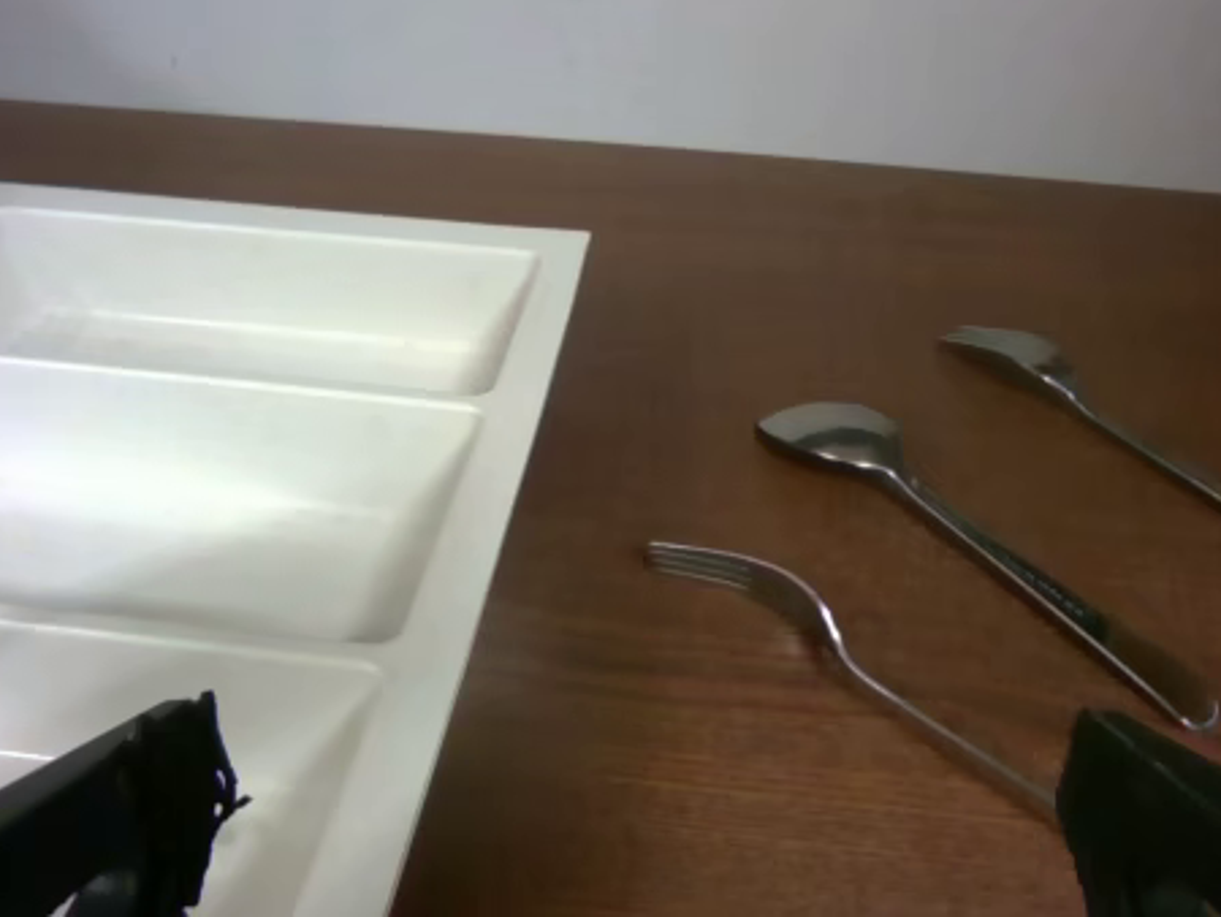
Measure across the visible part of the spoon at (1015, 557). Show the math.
Actual span ≈ 17.5 cm
Edges: (792, 407), (1206, 687)
Span in the image = √((1206 - 792)² + (687 - 407)²) = 500 px
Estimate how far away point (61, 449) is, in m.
0.320
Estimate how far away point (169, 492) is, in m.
0.323
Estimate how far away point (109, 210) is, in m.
0.375
